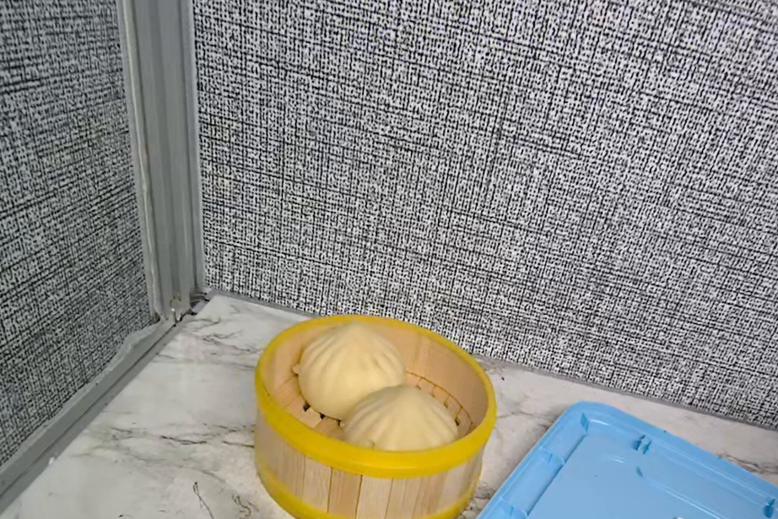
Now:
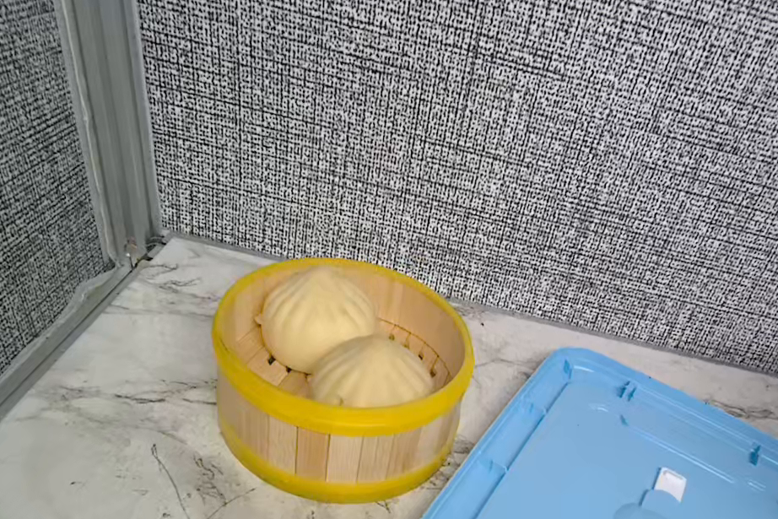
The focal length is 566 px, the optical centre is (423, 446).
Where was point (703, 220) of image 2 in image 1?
[713, 285]
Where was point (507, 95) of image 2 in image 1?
[527, 172]
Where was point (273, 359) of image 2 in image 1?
[308, 405]
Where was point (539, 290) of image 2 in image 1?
[557, 348]
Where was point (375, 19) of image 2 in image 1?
[408, 106]
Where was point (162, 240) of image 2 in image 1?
[205, 296]
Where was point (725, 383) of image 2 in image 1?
[739, 439]
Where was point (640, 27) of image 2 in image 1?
[651, 113]
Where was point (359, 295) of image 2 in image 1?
[389, 349]
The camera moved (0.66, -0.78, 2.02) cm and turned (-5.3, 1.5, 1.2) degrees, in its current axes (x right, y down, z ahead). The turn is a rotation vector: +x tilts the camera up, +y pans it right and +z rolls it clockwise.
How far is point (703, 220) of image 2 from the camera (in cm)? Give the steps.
Same point in image 1: (713, 285)
Lens distortion: small, but non-square pixels can throw off triangulation
Depth ≈ 51.8 cm
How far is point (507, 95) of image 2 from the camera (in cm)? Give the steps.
Same point in image 1: (527, 172)
Lens distortion: small, but non-square pixels can throw off triangulation
Depth ≈ 47.1 cm
